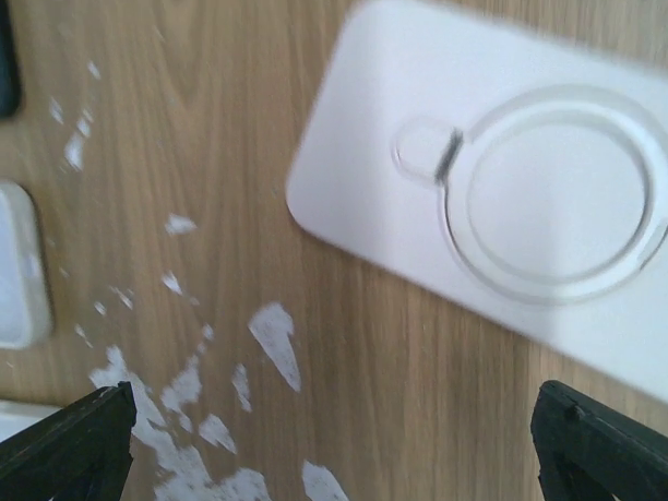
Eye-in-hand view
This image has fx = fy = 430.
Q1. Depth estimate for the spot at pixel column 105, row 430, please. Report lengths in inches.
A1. 3.3 in

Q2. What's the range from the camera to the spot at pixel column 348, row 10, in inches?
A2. 5.4 in

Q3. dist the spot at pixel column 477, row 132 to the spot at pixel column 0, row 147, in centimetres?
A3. 20.5 cm

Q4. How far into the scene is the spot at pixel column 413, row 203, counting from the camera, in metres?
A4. 0.135 m

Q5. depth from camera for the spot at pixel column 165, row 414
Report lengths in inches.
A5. 7.3 in

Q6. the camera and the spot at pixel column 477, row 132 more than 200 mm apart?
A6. no

